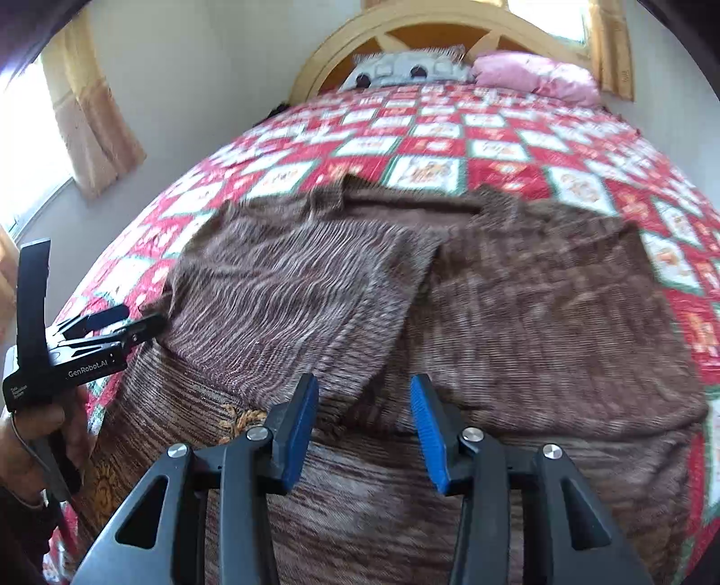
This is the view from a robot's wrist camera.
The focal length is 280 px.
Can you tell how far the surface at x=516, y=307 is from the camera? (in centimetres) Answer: Depth: 13.5 centimetres.
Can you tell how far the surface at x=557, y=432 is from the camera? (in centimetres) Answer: Depth: 8.8 centimetres.
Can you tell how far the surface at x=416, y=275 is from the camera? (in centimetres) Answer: Depth: 15.6 centimetres.
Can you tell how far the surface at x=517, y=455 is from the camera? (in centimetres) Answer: Depth: 6.6 centimetres.
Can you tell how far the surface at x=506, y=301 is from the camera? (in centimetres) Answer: Depth: 13.8 centimetres.
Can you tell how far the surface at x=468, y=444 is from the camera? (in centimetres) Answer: Depth: 6.9 centimetres.
